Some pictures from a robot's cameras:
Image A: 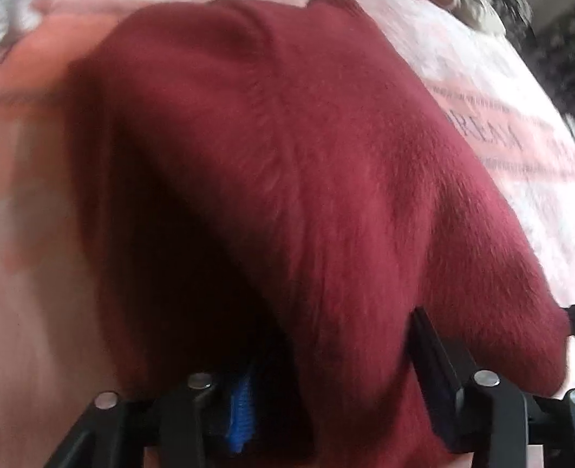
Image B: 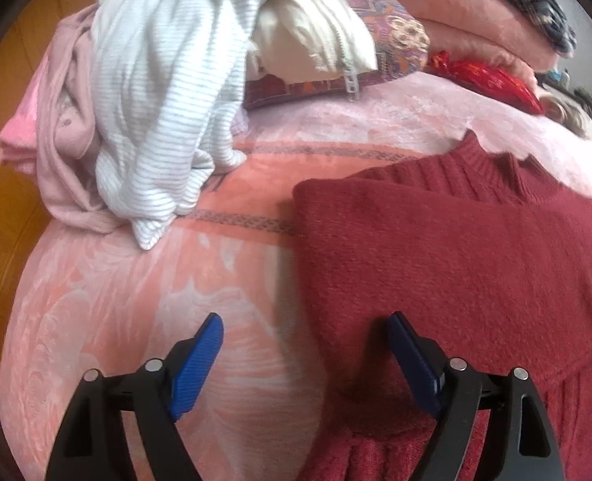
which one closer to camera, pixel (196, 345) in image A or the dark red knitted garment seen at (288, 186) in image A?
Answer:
the dark red knitted garment seen at (288, 186) in image A
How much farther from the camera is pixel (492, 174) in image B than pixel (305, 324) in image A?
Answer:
9.0 cm
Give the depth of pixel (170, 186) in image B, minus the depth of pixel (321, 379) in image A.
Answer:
10.5 cm
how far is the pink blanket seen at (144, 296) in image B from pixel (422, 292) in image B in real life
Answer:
21.6 cm
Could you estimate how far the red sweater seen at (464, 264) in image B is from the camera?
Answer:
12.4 cm
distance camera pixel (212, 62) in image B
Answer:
14.9 cm
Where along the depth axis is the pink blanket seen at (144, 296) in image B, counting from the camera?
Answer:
18.5 cm
